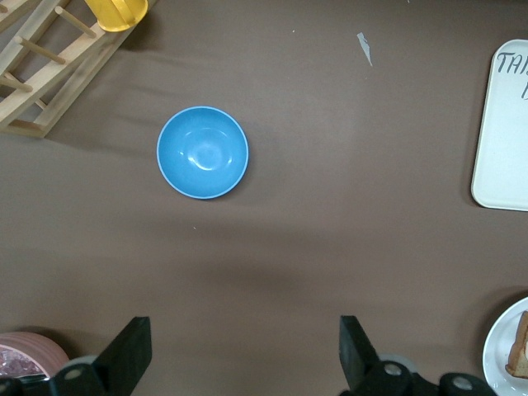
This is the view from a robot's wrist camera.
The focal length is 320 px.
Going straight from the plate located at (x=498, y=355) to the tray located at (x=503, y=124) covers 39.6 cm.
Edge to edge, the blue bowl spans 13.4 cm.
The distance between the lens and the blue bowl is 50.3 cm.
